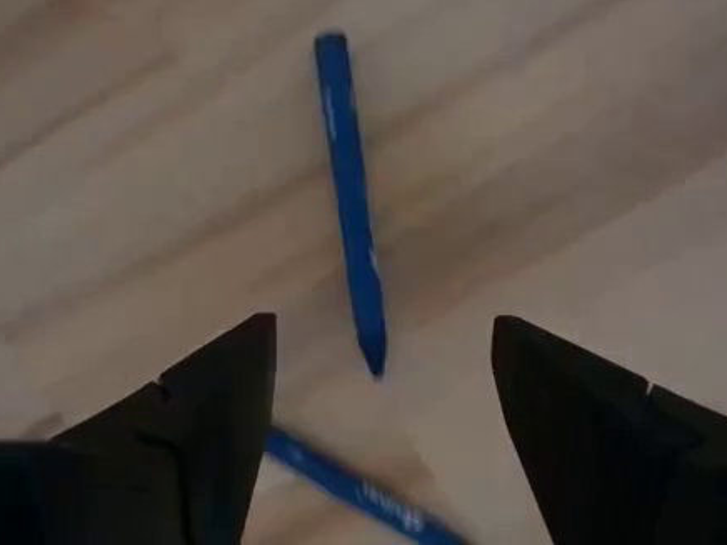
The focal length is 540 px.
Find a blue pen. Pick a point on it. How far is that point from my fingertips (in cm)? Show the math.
Where the fingertips would meet: pixel (392, 344), depth ≈ 11.0 cm
Blue pen: pixel (332, 50), depth ≈ 12.8 cm
Forward = object depth − fingertip depth = 12.8 − 11.0 = 1.8 cm
Right of the fingertips ≈ -1.2 cm
Down from the fingertips ≈ -6.7 cm
Straight-line distance = √(forward² + right² + down²) = √(1.8² + (-1.2)² + (-6.7)²) = 7.0 cm
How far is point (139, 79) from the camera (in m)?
0.13
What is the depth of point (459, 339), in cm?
15.3
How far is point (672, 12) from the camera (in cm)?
13.5
